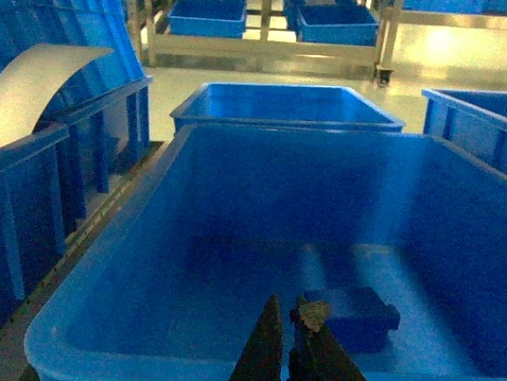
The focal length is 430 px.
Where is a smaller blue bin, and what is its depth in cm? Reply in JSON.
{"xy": [285, 105], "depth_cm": 96.8}
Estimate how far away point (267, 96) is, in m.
0.963
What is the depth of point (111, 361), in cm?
15.3
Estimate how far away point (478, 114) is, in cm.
71.2
